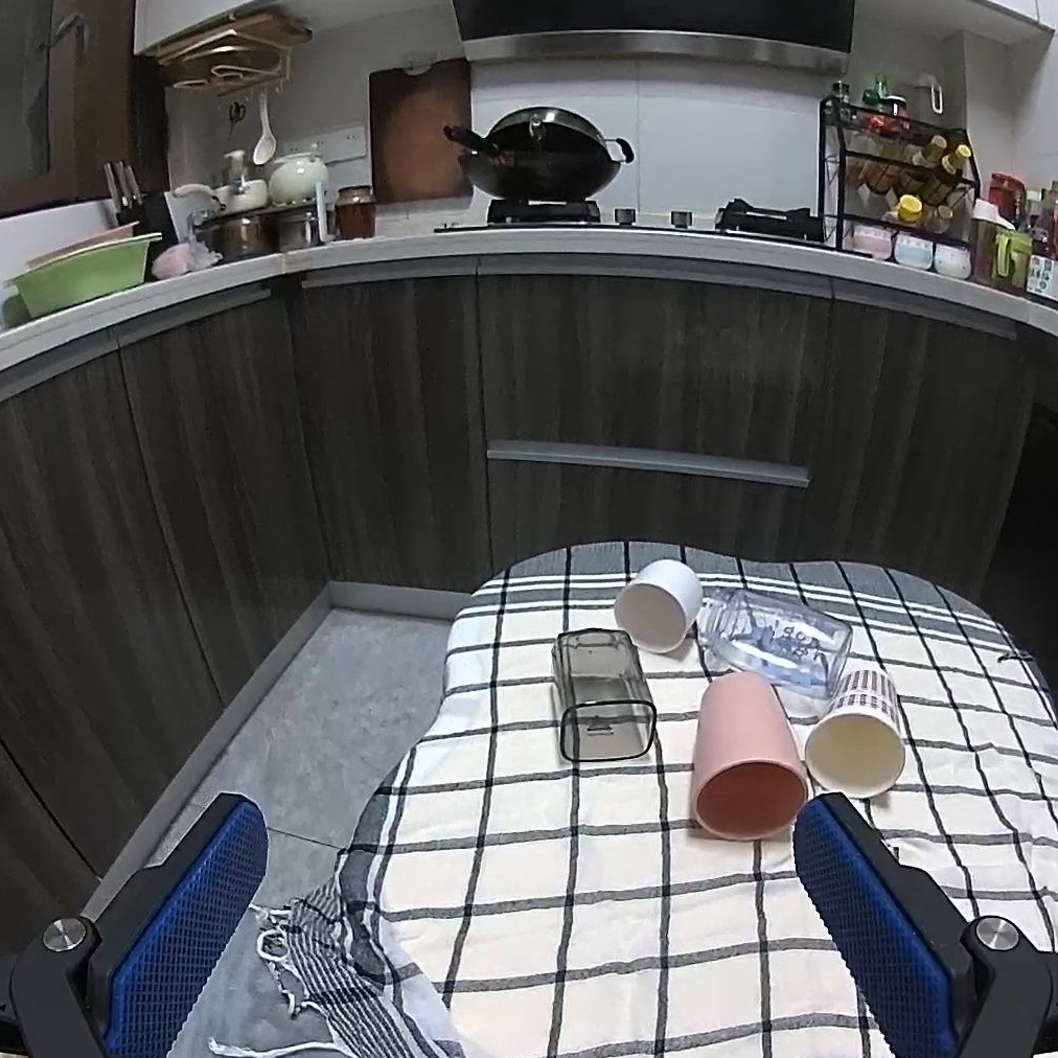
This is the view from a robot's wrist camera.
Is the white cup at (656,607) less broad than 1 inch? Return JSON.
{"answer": false}

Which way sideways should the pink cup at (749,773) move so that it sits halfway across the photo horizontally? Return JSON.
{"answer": "left"}

